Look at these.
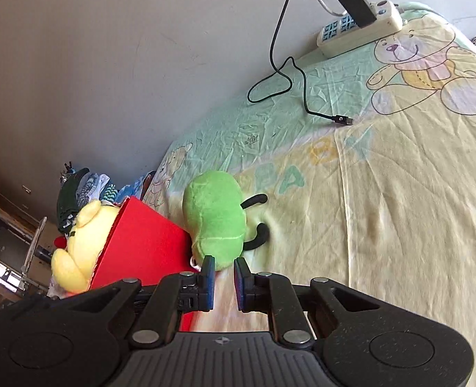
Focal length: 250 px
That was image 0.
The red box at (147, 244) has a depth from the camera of 0.267m.
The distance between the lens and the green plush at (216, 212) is 0.274m.
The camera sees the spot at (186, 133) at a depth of 0.727m.
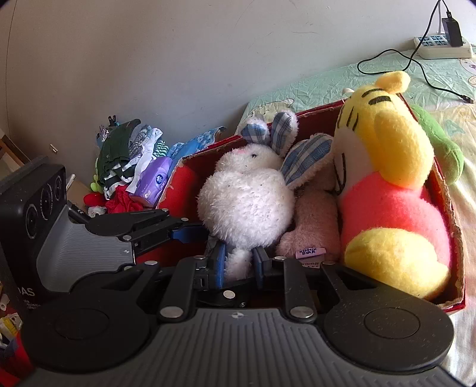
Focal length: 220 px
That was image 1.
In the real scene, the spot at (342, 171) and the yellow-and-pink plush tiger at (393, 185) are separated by 0.049m, point to point.
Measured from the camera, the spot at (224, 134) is 0.805m away.
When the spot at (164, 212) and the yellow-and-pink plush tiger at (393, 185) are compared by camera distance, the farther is the spot at (164, 212).
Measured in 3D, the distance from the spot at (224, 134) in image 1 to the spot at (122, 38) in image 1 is 0.532m.
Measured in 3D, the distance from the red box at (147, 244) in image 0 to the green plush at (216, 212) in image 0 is 0.084m.
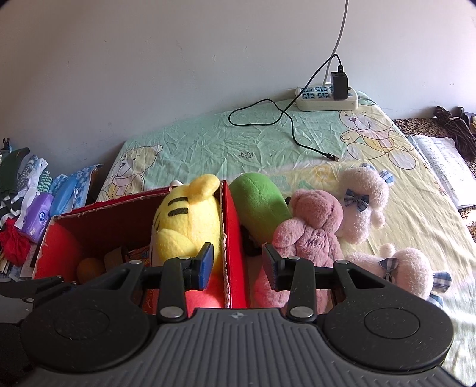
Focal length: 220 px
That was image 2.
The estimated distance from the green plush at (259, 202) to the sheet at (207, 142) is 0.289m.
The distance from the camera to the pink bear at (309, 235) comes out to 0.245m.
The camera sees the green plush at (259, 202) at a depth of 0.294m.
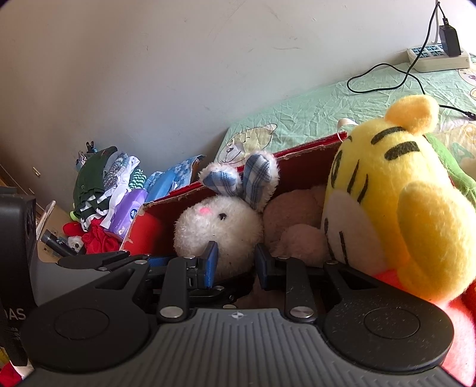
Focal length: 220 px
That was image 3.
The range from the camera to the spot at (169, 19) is 0.417m.
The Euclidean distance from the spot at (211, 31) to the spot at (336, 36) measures 0.302m.
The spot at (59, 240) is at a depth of 0.697m.
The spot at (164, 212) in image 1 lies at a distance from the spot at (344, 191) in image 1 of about 0.161m.
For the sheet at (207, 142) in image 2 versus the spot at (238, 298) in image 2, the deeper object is the sheet at (207, 142) in image 2.
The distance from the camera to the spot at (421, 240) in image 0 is 0.157m.
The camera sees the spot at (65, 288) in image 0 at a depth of 0.204m.
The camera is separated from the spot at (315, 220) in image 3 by 0.148m.
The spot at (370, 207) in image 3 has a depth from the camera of 0.077m.
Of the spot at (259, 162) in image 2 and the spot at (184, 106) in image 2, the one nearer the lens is the spot at (259, 162) in image 2.
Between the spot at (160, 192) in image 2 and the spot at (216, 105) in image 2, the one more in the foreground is the spot at (160, 192) in image 2.
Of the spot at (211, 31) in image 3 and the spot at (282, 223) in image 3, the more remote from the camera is the spot at (211, 31) in image 3.
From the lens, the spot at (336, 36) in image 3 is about 0.386m away.
